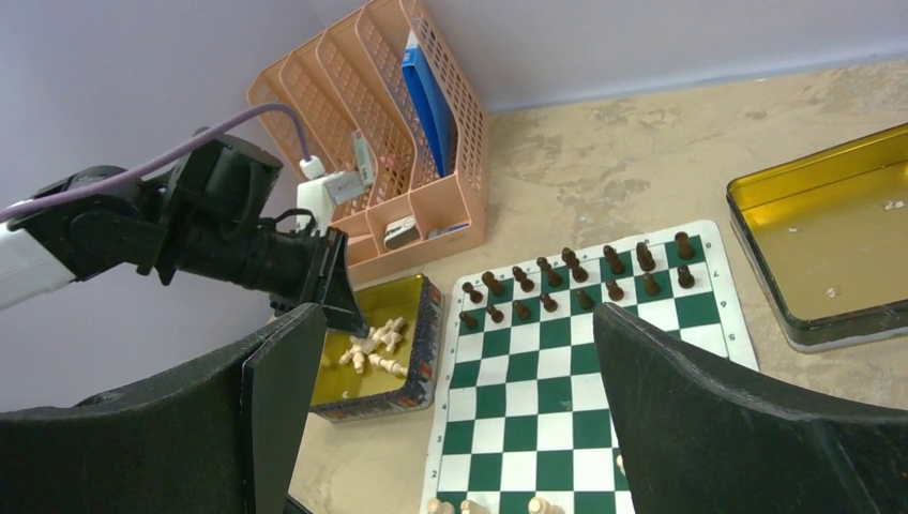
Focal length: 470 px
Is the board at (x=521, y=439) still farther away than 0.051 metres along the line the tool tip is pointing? Yes
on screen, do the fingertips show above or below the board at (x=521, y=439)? The fingertips appear above the board at (x=521, y=439) in the image.
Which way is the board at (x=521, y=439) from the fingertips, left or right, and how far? About 62 millimetres to the right.
